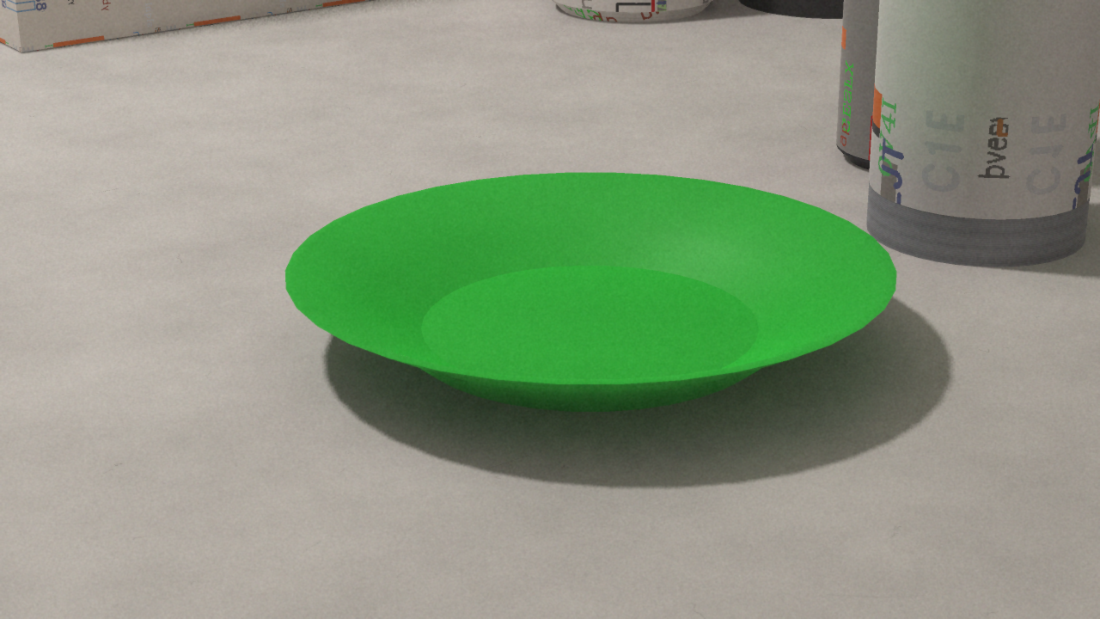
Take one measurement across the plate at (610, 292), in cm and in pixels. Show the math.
Physical size ~ 15.5 cm
Edges: (288, 292), (894, 292)
Apparent size = 894 - 288 = 606 px
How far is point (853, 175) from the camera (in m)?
0.624
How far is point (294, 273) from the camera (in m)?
0.475
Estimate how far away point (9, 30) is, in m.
0.806
